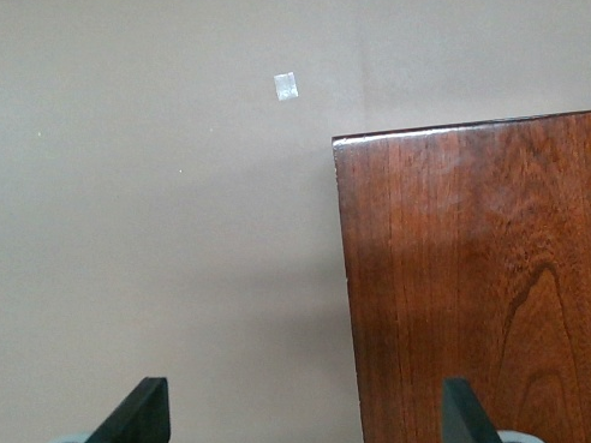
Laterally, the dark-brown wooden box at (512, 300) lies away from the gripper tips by 15 centimeters right.
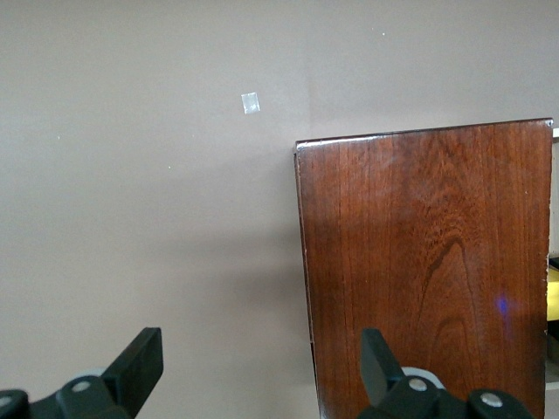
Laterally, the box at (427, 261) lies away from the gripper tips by 16 centimeters right.
